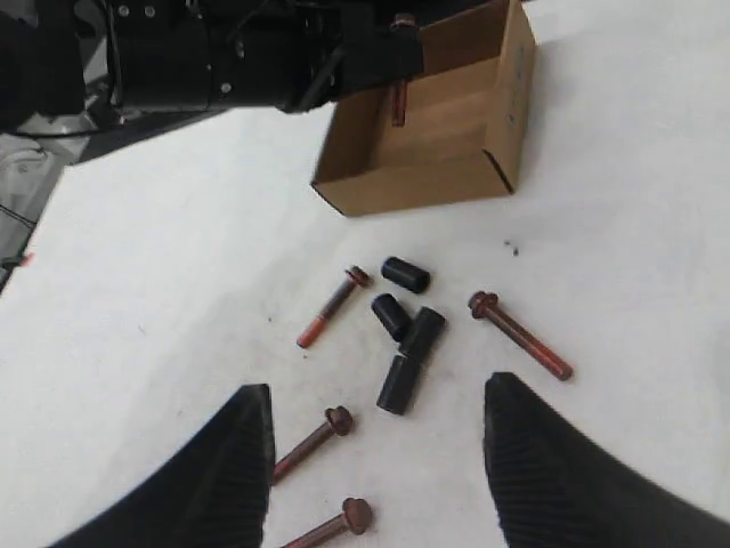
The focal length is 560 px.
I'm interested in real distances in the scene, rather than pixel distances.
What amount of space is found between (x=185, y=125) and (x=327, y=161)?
362mm

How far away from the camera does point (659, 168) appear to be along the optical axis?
13.31 inches

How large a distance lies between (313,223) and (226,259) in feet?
0.33

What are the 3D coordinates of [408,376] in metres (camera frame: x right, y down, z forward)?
(0.024, 0.075, 0.346)

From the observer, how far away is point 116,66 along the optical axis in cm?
27.2

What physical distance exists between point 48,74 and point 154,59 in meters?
0.05

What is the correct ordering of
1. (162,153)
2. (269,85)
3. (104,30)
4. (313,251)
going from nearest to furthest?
(104,30), (269,85), (313,251), (162,153)

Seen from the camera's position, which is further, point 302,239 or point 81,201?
point 81,201

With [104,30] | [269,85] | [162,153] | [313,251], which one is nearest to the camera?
[104,30]

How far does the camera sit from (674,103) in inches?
13.98

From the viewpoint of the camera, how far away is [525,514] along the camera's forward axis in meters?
0.09

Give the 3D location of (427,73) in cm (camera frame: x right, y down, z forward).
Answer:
(5.2, -16.3, 50.7)

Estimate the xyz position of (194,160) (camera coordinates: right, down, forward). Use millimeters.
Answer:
(-206, -111, 663)

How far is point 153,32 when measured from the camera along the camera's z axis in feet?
0.90

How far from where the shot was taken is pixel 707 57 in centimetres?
35.9

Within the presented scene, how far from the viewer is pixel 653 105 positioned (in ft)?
1.19

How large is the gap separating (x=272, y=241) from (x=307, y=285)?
7.6 centimetres

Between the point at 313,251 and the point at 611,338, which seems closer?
the point at 611,338

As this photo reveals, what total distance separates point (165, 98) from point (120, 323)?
1.153 feet

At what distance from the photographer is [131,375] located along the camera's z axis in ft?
1.70

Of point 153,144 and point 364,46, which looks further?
point 153,144

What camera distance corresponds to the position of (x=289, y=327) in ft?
1.44

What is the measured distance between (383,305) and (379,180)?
3.71 inches
